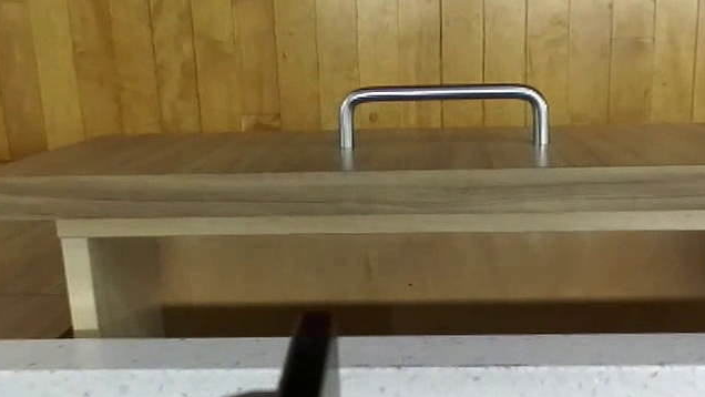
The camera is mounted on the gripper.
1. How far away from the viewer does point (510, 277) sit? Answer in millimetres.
467 millimetres.
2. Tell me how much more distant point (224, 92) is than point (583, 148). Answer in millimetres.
777 millimetres.
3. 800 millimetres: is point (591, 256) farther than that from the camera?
No.
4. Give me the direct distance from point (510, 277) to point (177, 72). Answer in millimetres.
821 millimetres.
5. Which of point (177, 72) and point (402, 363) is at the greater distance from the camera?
Point (177, 72).
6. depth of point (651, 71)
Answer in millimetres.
1105 millimetres.
